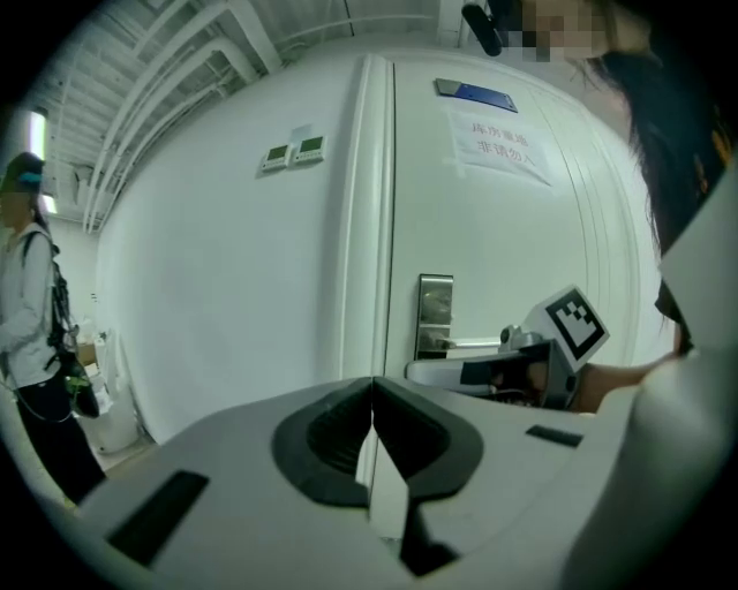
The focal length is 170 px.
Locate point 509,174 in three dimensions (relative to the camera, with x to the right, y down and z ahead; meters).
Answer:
(0.349, -0.302, 0.315)

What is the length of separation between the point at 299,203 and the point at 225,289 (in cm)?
31.8

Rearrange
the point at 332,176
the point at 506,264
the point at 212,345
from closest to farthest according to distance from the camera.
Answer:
the point at 506,264, the point at 332,176, the point at 212,345

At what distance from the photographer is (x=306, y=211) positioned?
382mm

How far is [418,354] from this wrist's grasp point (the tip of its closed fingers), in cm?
25.5

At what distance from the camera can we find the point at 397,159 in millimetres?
353

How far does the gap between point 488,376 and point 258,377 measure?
50.7cm

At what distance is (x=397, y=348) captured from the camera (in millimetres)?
353

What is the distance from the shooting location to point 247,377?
40.1 cm

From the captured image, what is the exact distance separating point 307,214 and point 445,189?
0.326 metres

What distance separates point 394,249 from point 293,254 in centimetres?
23.4

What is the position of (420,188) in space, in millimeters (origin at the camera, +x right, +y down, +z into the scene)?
(113, -239, 347)

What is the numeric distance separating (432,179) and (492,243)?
0.650ft

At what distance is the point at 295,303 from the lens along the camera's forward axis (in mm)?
382

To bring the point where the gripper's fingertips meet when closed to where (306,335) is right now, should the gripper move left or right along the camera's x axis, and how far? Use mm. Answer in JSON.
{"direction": "left", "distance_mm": 153}

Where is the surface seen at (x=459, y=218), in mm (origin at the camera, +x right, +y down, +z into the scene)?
(195, -166, 336)

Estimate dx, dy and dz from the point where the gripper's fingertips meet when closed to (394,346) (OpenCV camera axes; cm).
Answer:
(4.5, 5.5, 24.4)

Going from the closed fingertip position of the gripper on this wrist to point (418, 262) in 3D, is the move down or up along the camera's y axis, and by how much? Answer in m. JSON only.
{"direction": "up", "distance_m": 0.120}

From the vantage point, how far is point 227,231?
414 mm

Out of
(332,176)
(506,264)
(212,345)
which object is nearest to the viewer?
(506,264)

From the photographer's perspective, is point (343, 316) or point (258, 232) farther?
point (258, 232)

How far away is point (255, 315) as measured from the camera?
0.396 meters

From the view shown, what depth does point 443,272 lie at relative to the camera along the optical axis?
0.341 m

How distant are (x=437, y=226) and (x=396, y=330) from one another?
0.237 m

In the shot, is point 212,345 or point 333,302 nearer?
point 333,302

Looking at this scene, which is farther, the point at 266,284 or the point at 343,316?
the point at 266,284

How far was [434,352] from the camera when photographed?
1.094 ft
